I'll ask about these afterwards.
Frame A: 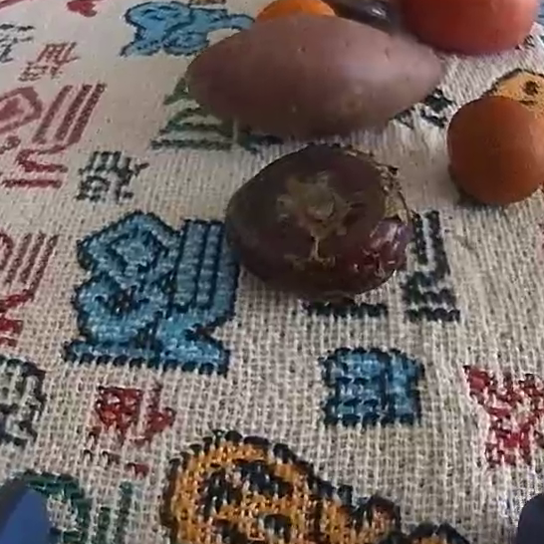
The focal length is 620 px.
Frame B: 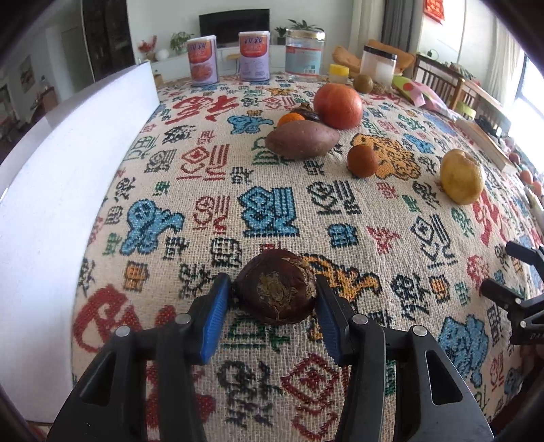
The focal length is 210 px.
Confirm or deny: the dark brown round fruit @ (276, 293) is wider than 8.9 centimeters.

no

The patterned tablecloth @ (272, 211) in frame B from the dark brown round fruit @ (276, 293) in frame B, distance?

Close to 7.8 centimeters.

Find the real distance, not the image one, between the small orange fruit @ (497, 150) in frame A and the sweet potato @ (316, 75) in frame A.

Roughly 5.5 centimeters.

